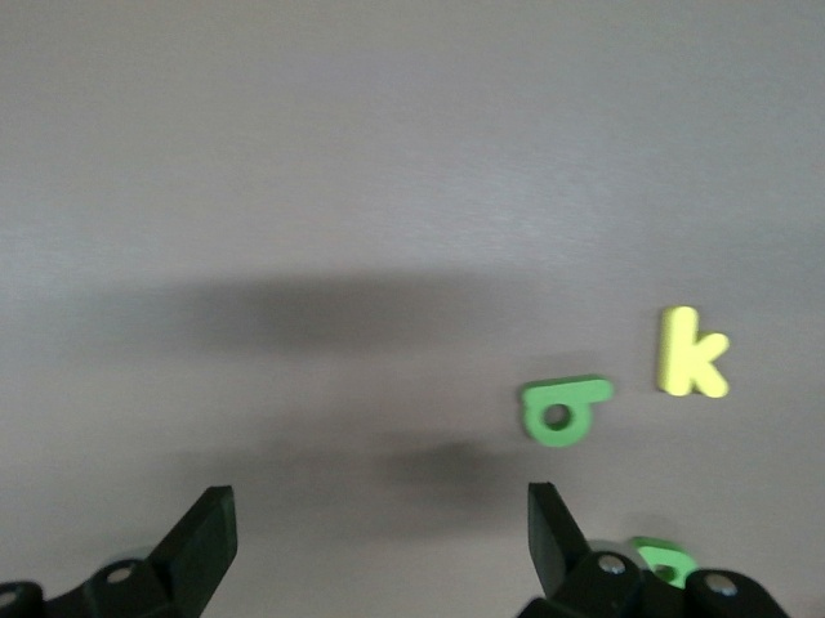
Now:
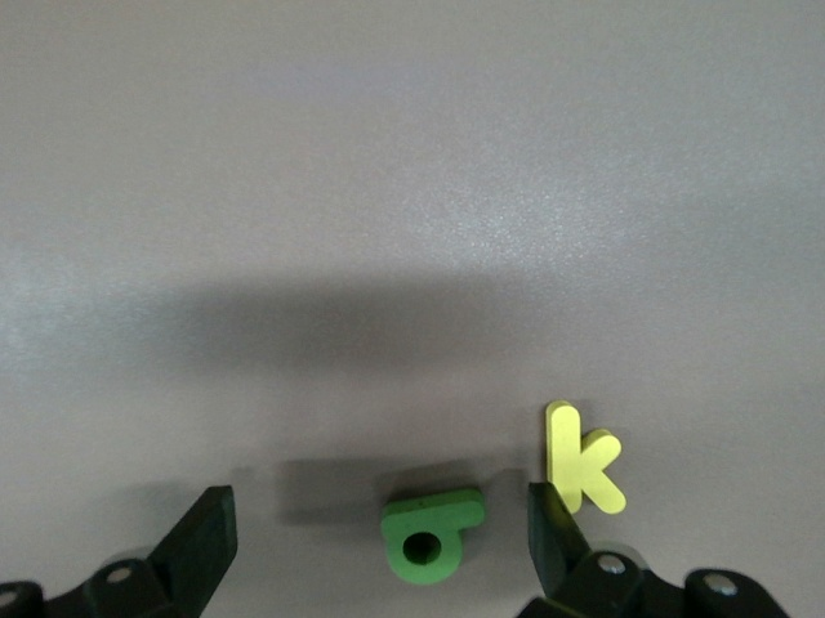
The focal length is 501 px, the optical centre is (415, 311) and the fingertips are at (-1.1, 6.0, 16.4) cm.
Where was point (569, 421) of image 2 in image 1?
[687, 319]
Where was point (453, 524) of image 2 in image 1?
[584, 398]
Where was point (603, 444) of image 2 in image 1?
[714, 340]
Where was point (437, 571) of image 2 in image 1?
[569, 435]
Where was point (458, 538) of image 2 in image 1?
[588, 410]
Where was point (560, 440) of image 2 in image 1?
[677, 335]
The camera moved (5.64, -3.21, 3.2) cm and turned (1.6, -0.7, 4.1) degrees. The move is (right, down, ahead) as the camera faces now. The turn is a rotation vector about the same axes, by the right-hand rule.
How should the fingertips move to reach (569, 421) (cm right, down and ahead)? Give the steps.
Same point in image 1: (687, 319)
Lens distortion: small
Without the rotation = (687, 319) rotated by (-1.6, 0.7, -4.1) degrees = (695, 313)
Shift in x = 695 - 569 = 126 px
Pixels from centre = 695 - 415 = 280 px
Depth = (focal length × move right - pixels from centre × move ahead) / shift = (501 × 5.64 - 280 × 3.2) / 126 = (2825.64 - 896) / 126 = 1929.64 / 126 = 15.3 cm
Right of the camera = (x - centre x) × depth / focal length = (569 - 415) × 15.3 / 501 = 4.7 cm
Down from the camera = (y - centre y) × depth / focal length = (421 - 311) × 15.3 / 501 = 3.4 cm
From the fingertips = (right, down, depth) - fingertips = (4.7, 3.4, 15.3) - (-1.1, 6.0, 16.4) = (5.8, -2.6, -1.1) cm
Between the fingers? no
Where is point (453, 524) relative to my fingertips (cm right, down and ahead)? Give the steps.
Same point in image 1: (584, 398)
Lens distortion: small
Without the rotation = (584, 398) rotated by (-1.6, 0.7, -4.1) degrees = (598, 400)
Shift in x = 598 - 453 = 145 px
Pixels from centre = 598 - 415 = 183 px
Depth = (focal length × move right - pixels from centre × move ahead) / shift = (501 × 5.64 - 183 × 3.2) / 145 = (2825.64 - 585.6) / 145 = 2240.04 / 145 = 15.4 cm
Right of the camera = (x - centre x) × depth / focal length = (453 - 415) × 15.4 / 501 = 1.2 cm
Down from the camera = (y - centre y) × depth / focal length = (524 - 311) × 15.4 / 501 = 6.5 cm
From the fingertips = (right, down, depth) - fingertips = (1.2, 6.5, 15.4) - (-1.1, 6.0, 16.4) = (2.3, 0.5, -1.0) cm
Between the fingers? maybe
